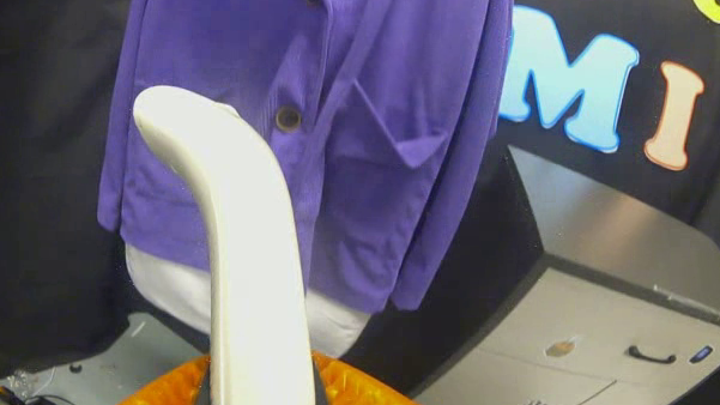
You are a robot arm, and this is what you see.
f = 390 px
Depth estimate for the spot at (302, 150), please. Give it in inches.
13.3 in
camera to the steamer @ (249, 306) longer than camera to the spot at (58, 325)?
no
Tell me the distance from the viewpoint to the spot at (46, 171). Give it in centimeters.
69.2 cm
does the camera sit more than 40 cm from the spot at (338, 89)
no
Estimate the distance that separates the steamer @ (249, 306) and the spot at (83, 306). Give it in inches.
47.6 in
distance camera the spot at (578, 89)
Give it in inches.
32.0 in
